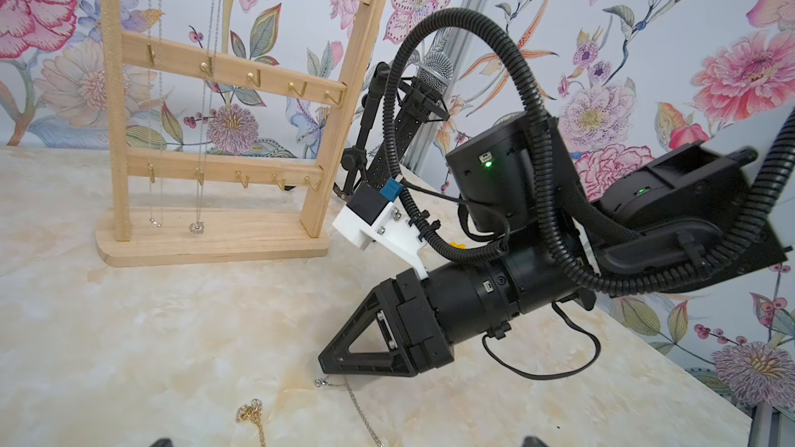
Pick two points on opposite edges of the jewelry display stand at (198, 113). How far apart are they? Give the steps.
True size: about 22.4 cm
Edge pixels: (107, 113), (354, 113)
Apparent size = 354 - 107 = 247 px
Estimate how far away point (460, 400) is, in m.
0.33
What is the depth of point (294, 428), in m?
0.26
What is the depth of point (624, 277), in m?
0.20
